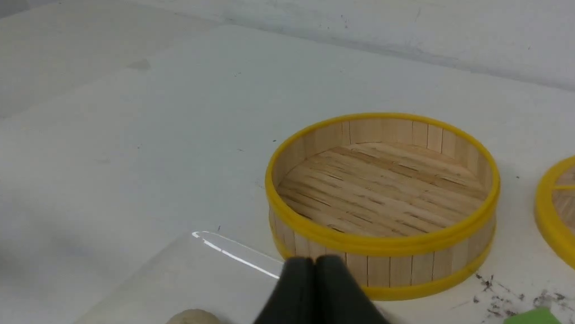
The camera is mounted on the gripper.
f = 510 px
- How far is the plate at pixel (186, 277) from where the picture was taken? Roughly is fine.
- Approx. 48 centimetres
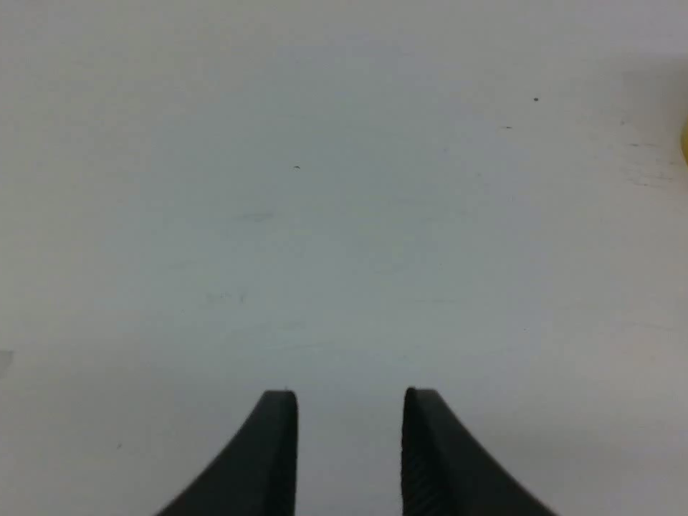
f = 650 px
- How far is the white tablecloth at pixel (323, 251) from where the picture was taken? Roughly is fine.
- Approx. 31 centimetres
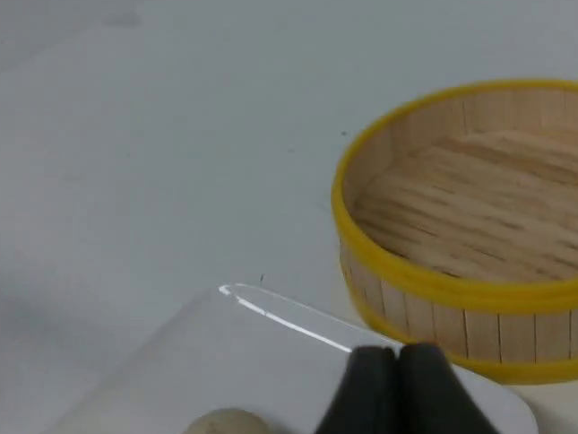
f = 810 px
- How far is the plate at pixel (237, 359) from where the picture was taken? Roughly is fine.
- Approx. 49 centimetres
